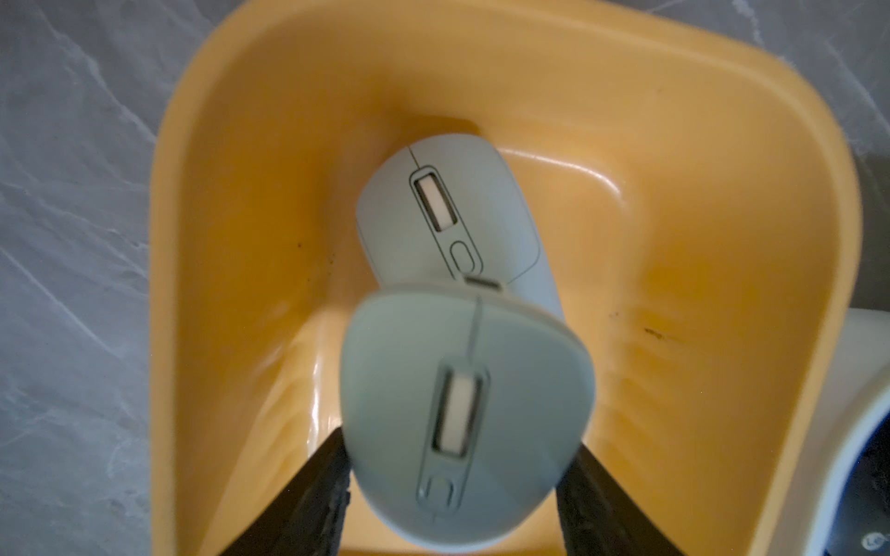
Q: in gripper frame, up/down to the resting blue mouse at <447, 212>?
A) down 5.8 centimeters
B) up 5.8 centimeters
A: B
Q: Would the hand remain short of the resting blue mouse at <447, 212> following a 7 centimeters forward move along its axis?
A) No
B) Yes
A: A
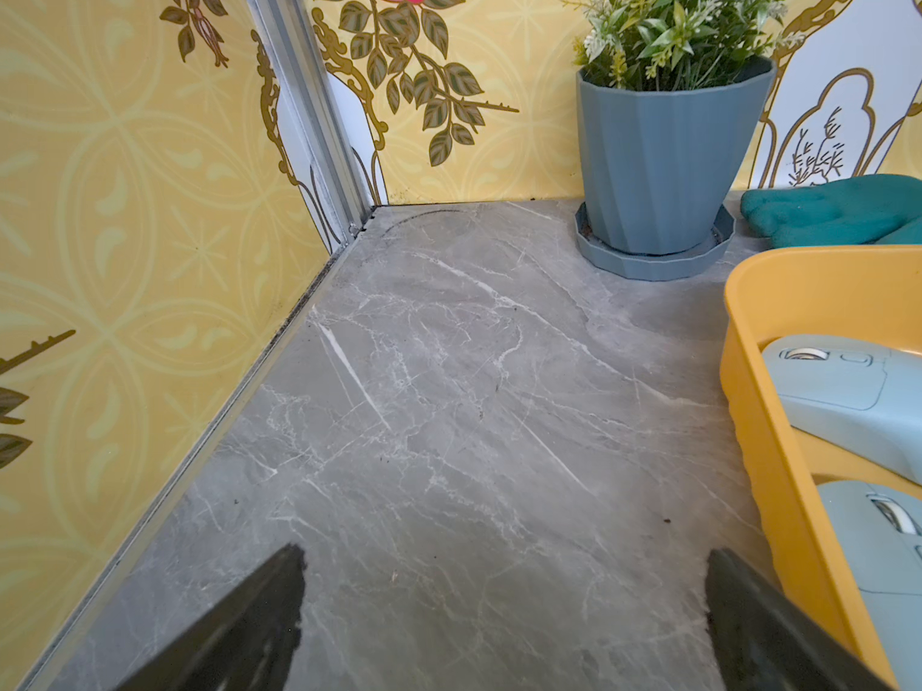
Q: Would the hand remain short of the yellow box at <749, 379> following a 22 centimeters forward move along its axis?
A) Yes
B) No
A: B
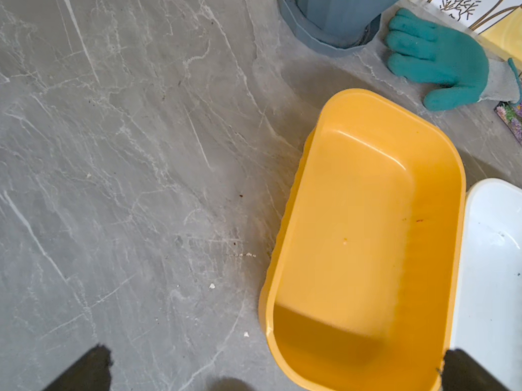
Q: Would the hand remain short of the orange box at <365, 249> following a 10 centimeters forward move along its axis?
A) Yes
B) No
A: A
